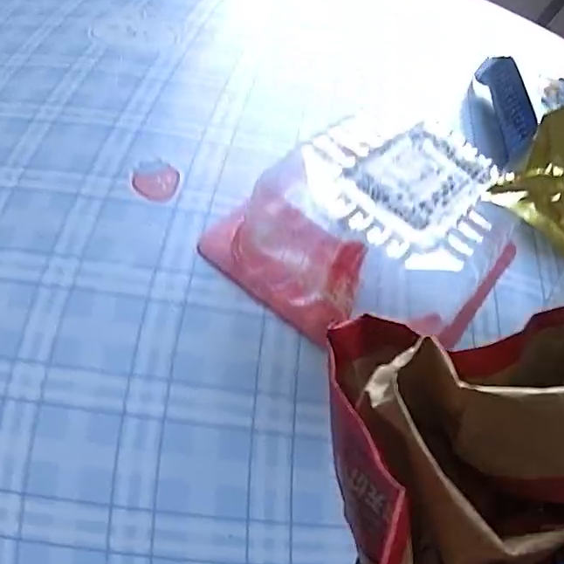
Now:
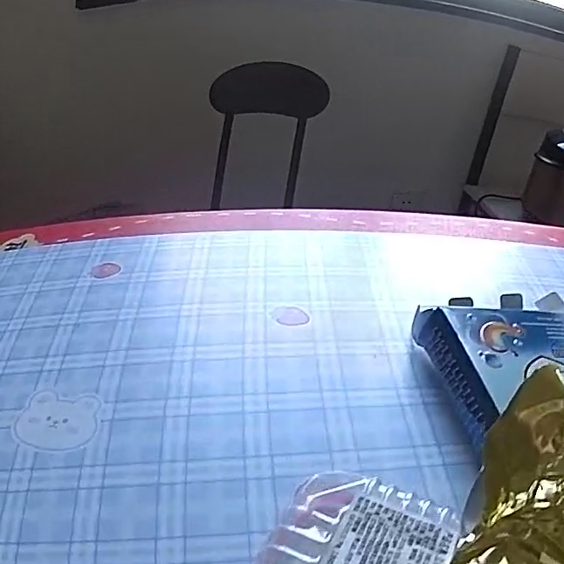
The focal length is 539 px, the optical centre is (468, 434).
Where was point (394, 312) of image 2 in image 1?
[462, 55]
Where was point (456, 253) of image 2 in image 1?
[524, 43]
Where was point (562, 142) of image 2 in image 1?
out of view
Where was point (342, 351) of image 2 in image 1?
[412, 61]
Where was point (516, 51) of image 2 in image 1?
out of view
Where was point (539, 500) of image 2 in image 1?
out of view
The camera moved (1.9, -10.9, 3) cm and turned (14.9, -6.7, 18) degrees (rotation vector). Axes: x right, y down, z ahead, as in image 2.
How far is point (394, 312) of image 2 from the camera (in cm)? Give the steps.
Match in image 1: (462, 55)
Lens distortion: too large to triangulate
Depth ≈ 41.6 cm
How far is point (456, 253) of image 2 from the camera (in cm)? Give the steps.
Match in image 1: (524, 43)
Lens distortion: too large to triangulate
Depth ≈ 50.5 cm
